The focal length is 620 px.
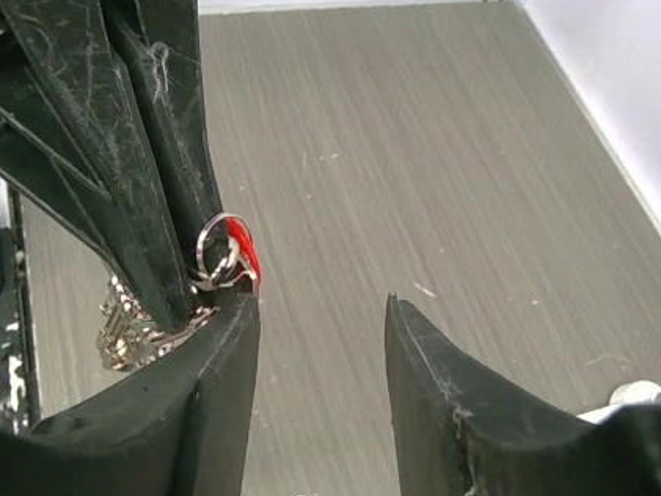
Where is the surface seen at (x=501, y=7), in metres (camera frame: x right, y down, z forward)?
(0.257, -0.362, 0.916)

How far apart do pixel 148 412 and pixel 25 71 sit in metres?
0.109

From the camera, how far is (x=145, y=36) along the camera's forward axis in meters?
0.131

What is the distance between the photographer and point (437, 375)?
0.094 metres

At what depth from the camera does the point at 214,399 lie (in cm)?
9.3

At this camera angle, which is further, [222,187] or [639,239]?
[639,239]

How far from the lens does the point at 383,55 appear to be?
0.808 m

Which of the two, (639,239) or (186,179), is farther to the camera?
(639,239)

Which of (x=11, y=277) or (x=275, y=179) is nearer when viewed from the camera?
(x=11, y=277)

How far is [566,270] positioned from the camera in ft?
2.273

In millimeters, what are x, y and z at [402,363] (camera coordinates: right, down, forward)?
(13, 21, 113)

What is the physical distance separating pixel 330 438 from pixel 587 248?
38.2cm

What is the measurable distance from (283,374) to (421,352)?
18.76 inches

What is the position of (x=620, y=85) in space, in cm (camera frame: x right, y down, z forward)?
(37.9, -21.2, 79.5)

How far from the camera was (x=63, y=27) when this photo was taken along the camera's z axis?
11.7 cm

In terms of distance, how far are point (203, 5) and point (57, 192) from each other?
0.741m

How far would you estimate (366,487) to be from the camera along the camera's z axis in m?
0.534

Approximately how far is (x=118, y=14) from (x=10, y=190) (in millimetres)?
550

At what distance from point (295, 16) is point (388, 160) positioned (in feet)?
0.827

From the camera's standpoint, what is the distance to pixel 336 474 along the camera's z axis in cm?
53.4

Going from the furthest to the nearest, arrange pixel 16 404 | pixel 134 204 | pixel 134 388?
pixel 16 404 → pixel 134 204 → pixel 134 388

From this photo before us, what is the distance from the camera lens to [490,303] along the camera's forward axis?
651 mm

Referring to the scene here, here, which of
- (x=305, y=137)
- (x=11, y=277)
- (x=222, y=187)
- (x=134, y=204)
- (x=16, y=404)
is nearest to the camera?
(x=134, y=204)
